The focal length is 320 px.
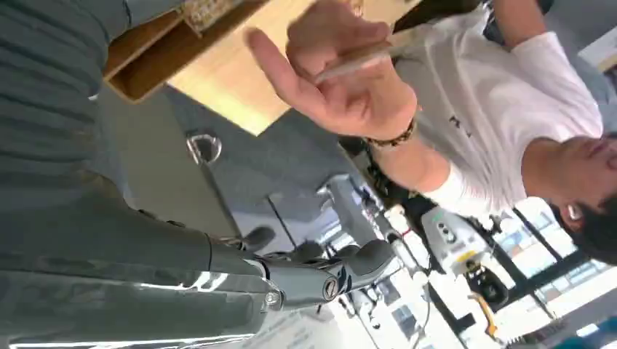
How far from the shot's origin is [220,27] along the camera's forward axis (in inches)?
12.19

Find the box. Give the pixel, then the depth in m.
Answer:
(167,50), 0.330 m

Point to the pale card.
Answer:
(359, 59)
